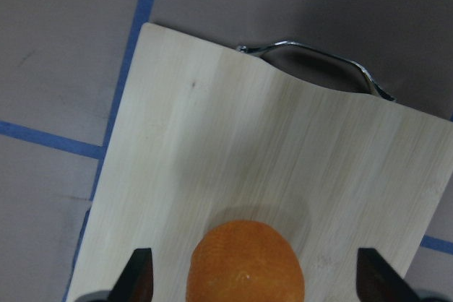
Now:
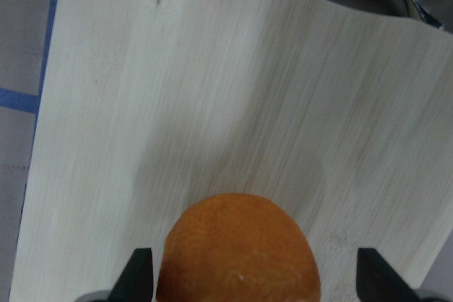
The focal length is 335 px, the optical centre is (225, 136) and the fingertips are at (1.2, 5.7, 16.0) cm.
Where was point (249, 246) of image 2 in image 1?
[253, 255]
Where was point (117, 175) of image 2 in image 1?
[157, 206]
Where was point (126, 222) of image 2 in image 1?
[161, 241]
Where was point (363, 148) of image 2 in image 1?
[340, 187]
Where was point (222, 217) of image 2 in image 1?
[235, 235]
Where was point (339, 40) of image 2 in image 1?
[319, 109]
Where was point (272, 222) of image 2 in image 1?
[269, 240]
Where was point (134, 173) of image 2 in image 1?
[169, 205]
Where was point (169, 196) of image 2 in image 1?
[194, 222]
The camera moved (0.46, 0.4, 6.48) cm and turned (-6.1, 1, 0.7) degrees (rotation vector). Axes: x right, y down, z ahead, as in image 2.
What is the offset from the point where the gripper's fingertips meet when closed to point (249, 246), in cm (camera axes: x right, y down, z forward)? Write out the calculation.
In image 1: (253, 255)
Lens distortion: small
With the camera's turn undone = (253, 255) rotated by (6.1, -1, -0.7) degrees = (248, 216)
Disparity in y = 216 - 246 = -30 px
Pixels from centre = 216 - 136 = 80 px
Depth = (focal length * move down - pixels from centre * move ahead) / disparity = (335 * 0.4 - 80 * 6.48) / (-30) = (134 - 518.4) / (-30) = -384.4 / (-30) = 12.8 cm
Right of the camera = (x - centre x) * depth / focal length = (249 - 225) * 12.8 / 335 = 0.9 cm
Down from the camera = (y - centre y) * depth / focal length = (246 - 136) * 12.8 / 335 = 4.2 cm
From the fingertips = (right, down, depth) - fingertips = (0.9, 4.2, 12.8) - (1.2, 5.7, 16.0) = (-0.3, -1.5, -3.2) cm
Is that point where the fingertips would close? no
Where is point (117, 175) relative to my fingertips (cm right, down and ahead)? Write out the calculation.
In image 1: (157, 206)
Lens distortion: small
With the camera's turn undone = (157, 206) rotated by (6.1, -1, -0.7) degrees = (153, 170)
Disparity in x = 153 - 117 = 36 px
Pixels from centre = 153 - 225 = -72 px
Depth = (focal length * move right - pixels from centre * move ahead) / disparity = (335 * 0.46 - (-72) * 6.48) / 36 = (154.1 - (-466.56)) / 36 = 620.66 / 36 = 17.2 cm
Right of the camera = (x - centre x) * depth / focal length = (117 - 225) * 17.2 / 335 = -5.5 cm
Down from the camera = (y - centre y) * depth / focal length = (175 - 136) * 17.2 / 335 = 2.0 cm
From the fingertips = (right, down, depth) - fingertips = (-5.5, 2.0, 17.2) - (1.2, 5.7, 16.0) = (-6.7, -3.7, 1.2) cm
Is that point where the fingertips would close? no
